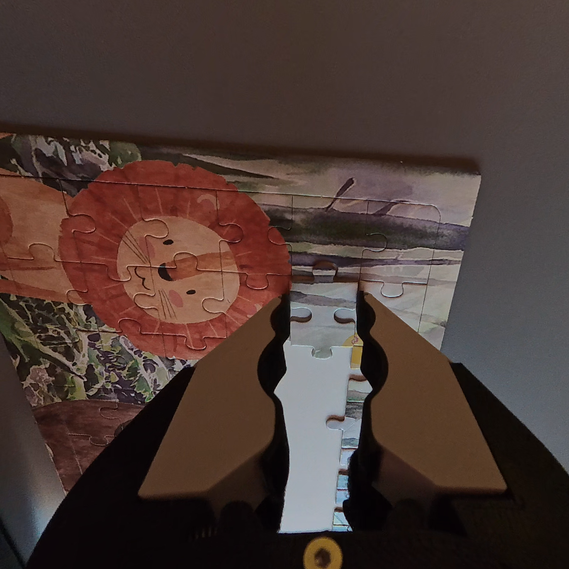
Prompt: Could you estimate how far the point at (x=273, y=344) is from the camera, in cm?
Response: 10.3 cm

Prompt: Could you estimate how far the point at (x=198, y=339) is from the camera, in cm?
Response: 17.1 cm

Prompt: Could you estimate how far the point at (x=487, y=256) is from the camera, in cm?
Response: 14.0 cm

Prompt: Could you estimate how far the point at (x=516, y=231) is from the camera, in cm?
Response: 13.5 cm

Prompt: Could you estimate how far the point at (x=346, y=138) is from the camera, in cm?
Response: 13.6 cm

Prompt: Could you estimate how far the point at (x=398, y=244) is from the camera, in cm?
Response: 14.4 cm

